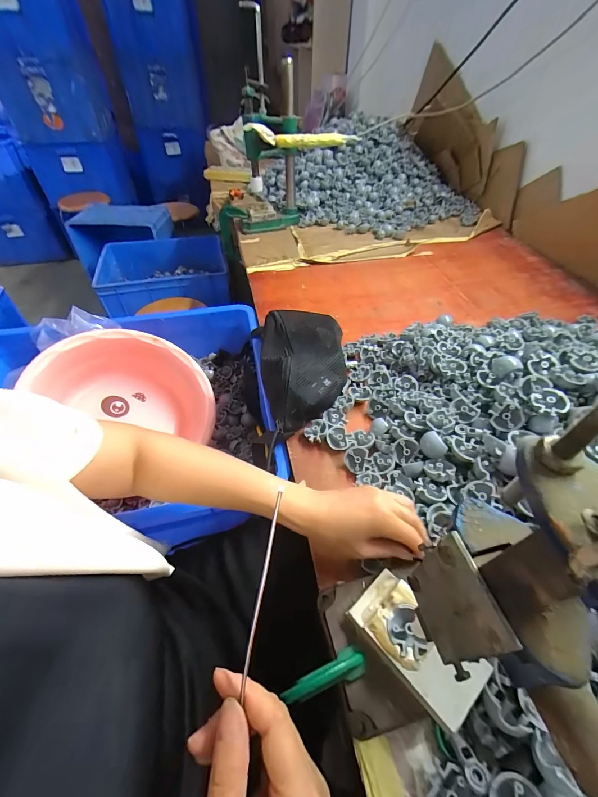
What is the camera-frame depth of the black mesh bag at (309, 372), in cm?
54.5
